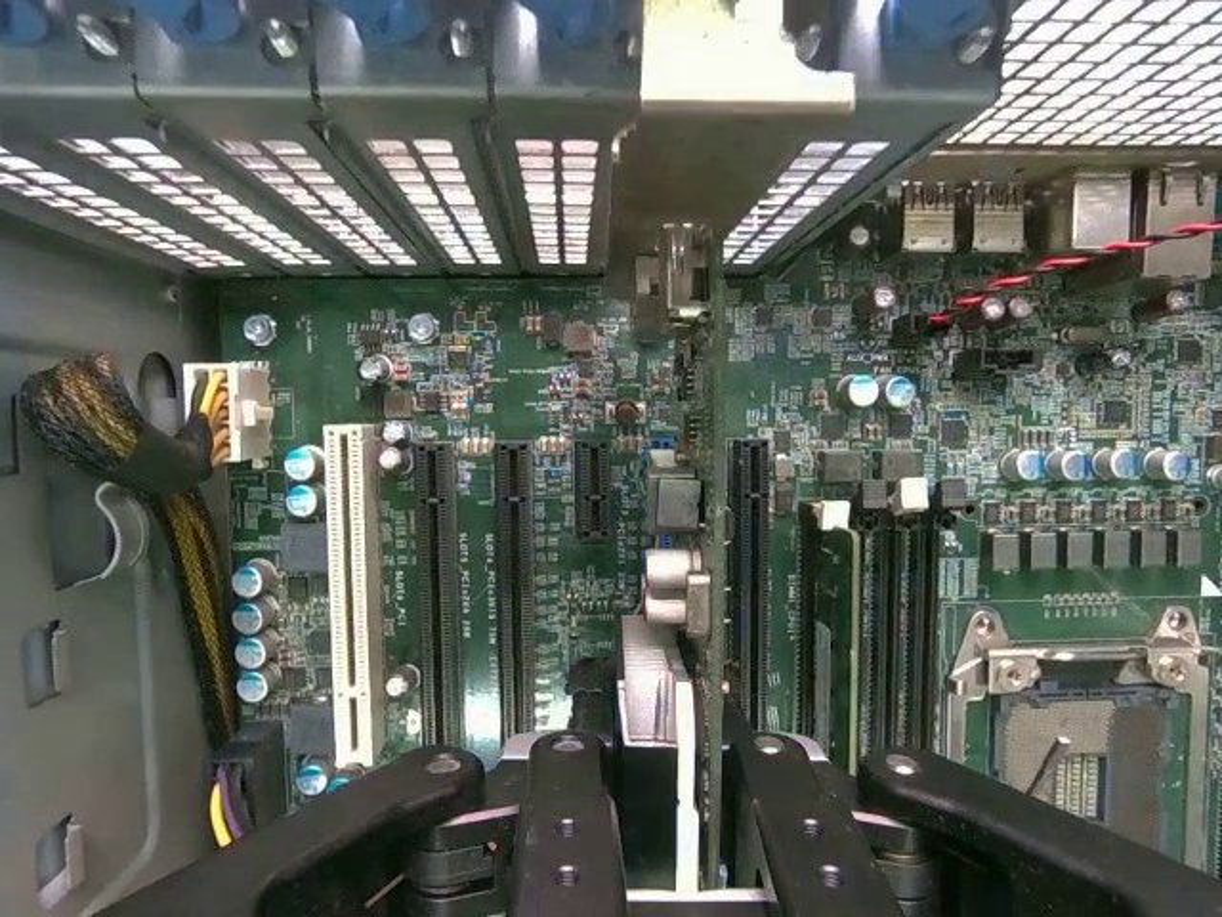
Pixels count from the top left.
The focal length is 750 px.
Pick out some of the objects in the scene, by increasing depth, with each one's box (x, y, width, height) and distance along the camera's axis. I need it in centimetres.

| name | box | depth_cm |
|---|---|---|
| white PCI slot | [323, 424, 63, 344] | 18.1 |
| cylindrical capacitor | [283, 445, 42, 38] | 18.6 |
| cylindrical capacitor | [284, 483, 41, 37] | 18.7 |
| cylindrical capacitor | [386, 663, 36, 36] | 18.7 |
| cylindrical capacitor | [231, 558, 48, 42] | 18.8 |
| cylindrical capacitor | [231, 594, 48, 42] | 18.8 |
| cylindrical capacitor | [233, 630, 46, 41] | 18.9 |
| cylindrical capacitor | [237, 663, 46, 42] | 18.9 |
| black PCI slot | [414, 443, 52, 302] | 19.0 |
| cylindrical capacitor | [1130, 288, 61, 35] | 19.1 |
| black PCI slot | [573, 439, 38, 102] | 19.2 |
| cylindrical capacitor | [836, 374, 44, 35] | 19.2 |
| black PCI slot | [727, 439, 44, 291] | 19.3 |
| cylindrical capacitor | [294, 757, 38, 40] | 19.3 |
| cylindrical capacitor | [880, 374, 36, 37] | 19.6 |
| cylindrical capacitor | [1046, 449, 44, 34] | 19.6 |
| cylindrical capacitor | [999, 449, 45, 34] | 19.7 |
| cylindrical capacitor | [1092, 447, 50, 34] | 19.7 |
| black PCI slot | [495, 441, 40, 298] | 19.8 |
| cylindrical capacitor | [1144, 447, 47, 36] | 19.9 |

